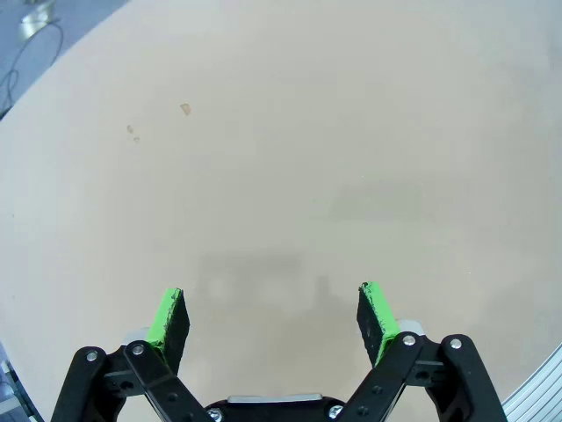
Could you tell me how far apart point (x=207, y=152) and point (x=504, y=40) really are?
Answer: 334 mm.
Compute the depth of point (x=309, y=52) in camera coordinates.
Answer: 262 mm.
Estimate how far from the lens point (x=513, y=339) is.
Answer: 219 mm.
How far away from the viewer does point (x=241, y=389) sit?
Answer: 241 mm.
